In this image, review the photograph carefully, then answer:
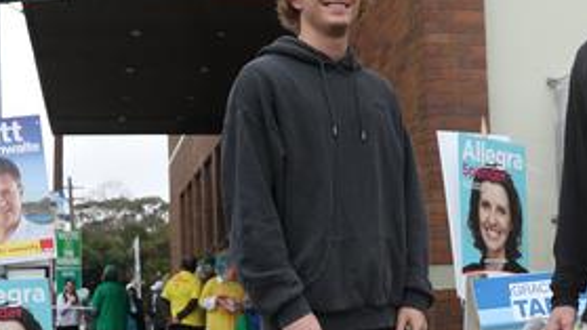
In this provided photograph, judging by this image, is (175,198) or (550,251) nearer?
(550,251)

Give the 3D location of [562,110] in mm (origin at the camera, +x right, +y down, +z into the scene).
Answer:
(1992, -407, 8037)

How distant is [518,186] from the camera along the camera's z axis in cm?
715

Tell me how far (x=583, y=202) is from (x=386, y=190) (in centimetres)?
58

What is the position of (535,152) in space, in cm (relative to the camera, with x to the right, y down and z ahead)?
(183, -10, 821)

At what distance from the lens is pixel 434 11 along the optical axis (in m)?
7.99

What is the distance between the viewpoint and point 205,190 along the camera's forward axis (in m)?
27.8

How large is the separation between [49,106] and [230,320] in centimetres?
1004

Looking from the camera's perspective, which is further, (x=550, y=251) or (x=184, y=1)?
(x=184, y=1)

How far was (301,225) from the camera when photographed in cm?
299

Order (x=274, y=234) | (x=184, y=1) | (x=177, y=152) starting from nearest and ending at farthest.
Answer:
1. (x=274, y=234)
2. (x=184, y=1)
3. (x=177, y=152)

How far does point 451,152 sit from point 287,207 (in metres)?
3.66

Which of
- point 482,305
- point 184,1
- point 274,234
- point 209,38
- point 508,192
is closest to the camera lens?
point 274,234

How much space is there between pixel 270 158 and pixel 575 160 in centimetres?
82

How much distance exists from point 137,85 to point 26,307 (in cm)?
1120

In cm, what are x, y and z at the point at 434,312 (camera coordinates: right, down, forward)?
(105, 110, 812)

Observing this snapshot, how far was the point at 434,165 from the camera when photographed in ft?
26.6

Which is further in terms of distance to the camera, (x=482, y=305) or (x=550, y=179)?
(x=550, y=179)

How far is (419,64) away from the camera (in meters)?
8.07

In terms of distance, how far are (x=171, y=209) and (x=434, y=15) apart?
3215 cm

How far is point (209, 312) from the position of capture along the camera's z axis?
12.3 meters

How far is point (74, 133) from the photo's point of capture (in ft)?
84.0

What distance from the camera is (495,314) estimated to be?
5.86 meters
